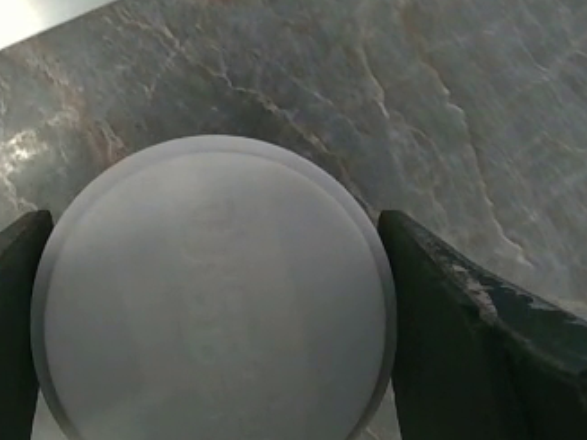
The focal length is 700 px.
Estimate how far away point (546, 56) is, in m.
0.23
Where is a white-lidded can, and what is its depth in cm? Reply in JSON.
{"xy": [214, 318], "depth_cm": 12.0}
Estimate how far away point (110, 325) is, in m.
0.12
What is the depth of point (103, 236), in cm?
12.2
